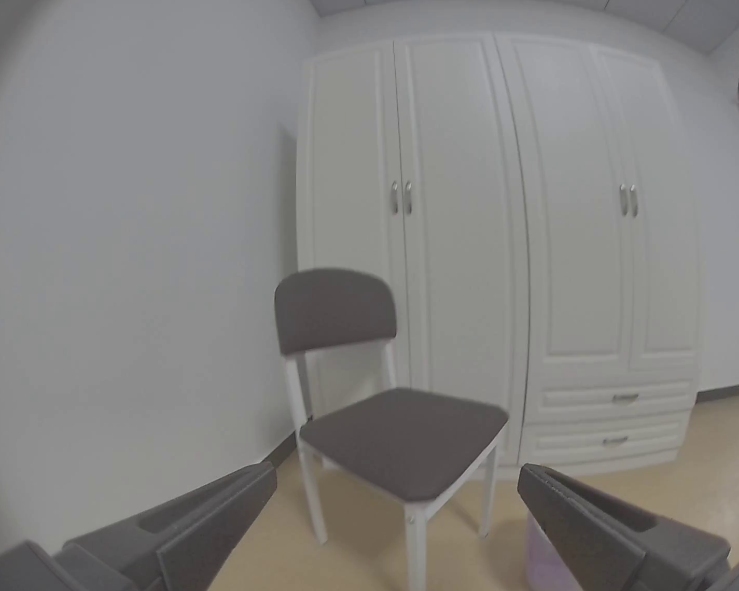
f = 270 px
### Which would the camera see as farther away: pixel (265,166) or pixel (431,513)?
(A) pixel (265,166) (B) pixel (431,513)
A

### Pixel (267,118) is how far from the camera?
(A) 115 cm (B) 54 cm
A

### Is pixel (426,438) at a shallower depth than pixel (207,138)?
(A) Yes (B) No
A

### Let me check the distance from pixel (267,118) to pixel (464,335).
(A) 130 cm (B) 70 cm
A

